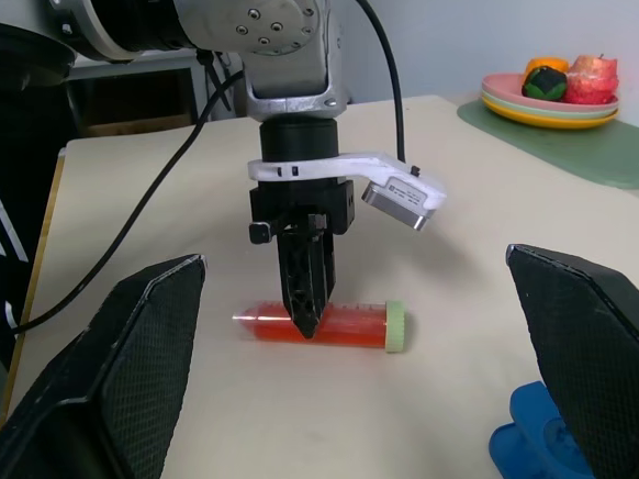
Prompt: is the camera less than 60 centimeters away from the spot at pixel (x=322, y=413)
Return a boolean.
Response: True

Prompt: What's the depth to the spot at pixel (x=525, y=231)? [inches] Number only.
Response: 16.1

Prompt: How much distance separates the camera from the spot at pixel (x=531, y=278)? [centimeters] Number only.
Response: 9.1

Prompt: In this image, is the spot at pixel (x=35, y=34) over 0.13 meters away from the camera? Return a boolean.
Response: True

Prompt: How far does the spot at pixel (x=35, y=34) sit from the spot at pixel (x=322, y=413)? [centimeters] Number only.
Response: 25.2

